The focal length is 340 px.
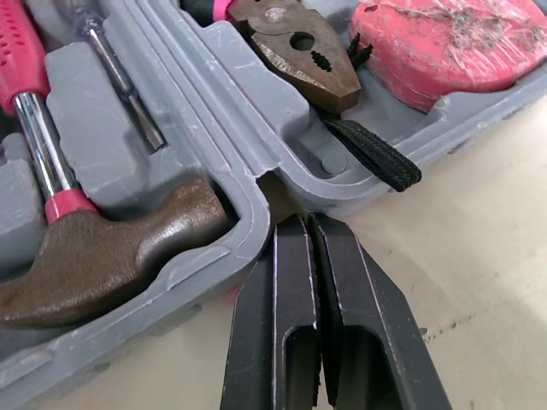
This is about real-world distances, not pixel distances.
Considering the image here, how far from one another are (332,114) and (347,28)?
41mm

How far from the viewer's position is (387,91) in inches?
4.72

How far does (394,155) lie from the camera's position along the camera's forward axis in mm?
85

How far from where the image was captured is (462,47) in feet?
0.361

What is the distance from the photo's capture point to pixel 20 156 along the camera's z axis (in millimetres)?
104

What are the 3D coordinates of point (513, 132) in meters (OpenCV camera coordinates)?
(0.089, -0.027, 0.119)

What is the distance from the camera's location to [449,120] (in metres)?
0.100

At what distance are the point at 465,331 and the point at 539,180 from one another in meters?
0.061

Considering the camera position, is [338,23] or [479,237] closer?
[479,237]

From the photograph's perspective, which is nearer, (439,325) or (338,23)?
(439,325)

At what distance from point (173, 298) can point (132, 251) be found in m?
0.019

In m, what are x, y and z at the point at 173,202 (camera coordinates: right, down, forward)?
(-0.027, -0.001, 0.090)

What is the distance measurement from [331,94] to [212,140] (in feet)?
0.137

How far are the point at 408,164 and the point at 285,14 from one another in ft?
0.256

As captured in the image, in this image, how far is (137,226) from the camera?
8.9cm

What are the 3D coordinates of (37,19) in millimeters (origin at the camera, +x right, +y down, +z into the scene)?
(-96, -76, 134)

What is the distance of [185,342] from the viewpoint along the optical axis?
0.096 m

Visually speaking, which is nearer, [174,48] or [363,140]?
[363,140]

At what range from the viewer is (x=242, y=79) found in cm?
11.1

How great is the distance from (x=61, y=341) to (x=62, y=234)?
2.8 centimetres

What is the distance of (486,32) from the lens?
0.112 meters
